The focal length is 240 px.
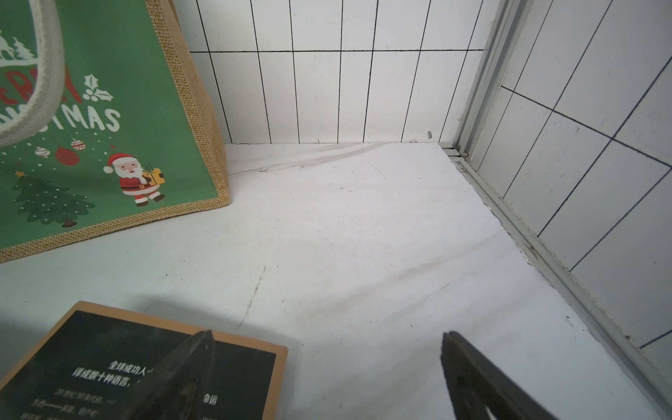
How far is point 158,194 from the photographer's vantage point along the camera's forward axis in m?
0.27

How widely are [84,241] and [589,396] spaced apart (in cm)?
45.7

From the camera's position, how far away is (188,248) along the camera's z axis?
249mm

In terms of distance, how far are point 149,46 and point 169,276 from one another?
0.20 meters

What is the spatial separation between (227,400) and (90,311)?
11.0cm

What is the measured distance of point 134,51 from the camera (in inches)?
8.07

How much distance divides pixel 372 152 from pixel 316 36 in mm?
192

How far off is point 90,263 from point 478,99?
0.58 metres

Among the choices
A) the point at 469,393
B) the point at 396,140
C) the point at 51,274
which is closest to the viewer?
the point at 469,393

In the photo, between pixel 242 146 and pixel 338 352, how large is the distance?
36.6 cm

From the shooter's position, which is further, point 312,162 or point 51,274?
point 312,162

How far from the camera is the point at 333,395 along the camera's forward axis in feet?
0.51

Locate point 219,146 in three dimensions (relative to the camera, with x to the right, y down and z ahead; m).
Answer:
(-0.138, -0.076, 0.304)

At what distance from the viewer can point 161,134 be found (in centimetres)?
24.2

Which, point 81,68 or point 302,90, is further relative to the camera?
point 302,90

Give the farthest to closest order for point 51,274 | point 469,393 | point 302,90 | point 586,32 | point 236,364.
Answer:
point 302,90 → point 586,32 → point 51,274 → point 236,364 → point 469,393

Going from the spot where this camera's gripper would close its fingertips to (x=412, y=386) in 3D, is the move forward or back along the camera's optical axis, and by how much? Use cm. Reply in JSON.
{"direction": "forward", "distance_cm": 6.4}

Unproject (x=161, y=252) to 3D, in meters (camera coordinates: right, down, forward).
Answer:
(-0.172, 0.042, 0.244)

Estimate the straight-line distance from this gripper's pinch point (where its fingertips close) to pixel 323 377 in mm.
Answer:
90

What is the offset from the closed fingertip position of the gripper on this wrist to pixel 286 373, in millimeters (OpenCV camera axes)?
(-29, 57, 71)

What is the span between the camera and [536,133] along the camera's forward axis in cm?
32.5

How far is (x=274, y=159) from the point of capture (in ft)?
1.29

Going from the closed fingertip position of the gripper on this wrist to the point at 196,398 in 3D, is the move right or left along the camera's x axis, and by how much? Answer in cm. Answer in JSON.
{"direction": "left", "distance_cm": 4.6}

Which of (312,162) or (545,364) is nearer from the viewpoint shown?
(545,364)

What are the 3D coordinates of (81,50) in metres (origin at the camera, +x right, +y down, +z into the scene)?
(-0.201, -0.122, 0.191)

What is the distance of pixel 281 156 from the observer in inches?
15.81

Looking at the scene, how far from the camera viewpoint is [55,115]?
20.5 cm
